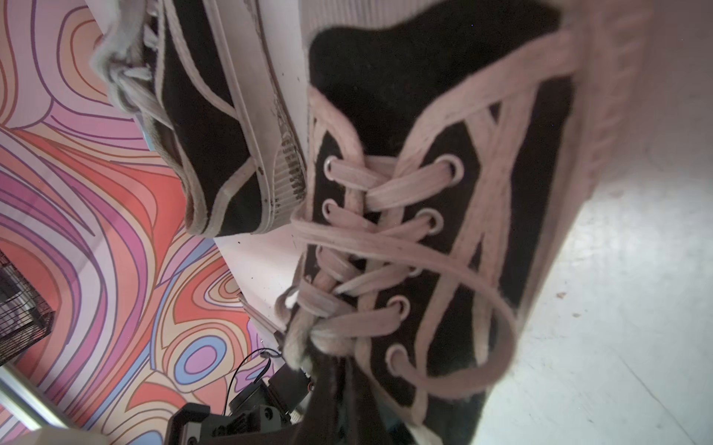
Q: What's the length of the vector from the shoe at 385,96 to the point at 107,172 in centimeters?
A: 63.5 centimetres
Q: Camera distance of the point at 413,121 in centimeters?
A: 7.4 centimetres
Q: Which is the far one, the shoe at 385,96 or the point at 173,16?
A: the point at 173,16
